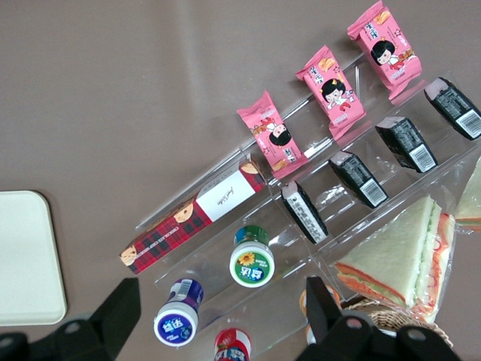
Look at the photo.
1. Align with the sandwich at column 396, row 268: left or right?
right
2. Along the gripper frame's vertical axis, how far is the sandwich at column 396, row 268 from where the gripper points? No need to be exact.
5 cm down
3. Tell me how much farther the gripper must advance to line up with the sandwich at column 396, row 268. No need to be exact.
12 cm
